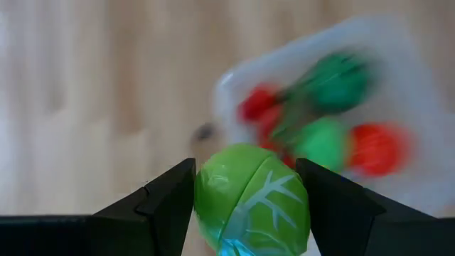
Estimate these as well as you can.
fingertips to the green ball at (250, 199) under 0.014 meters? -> no
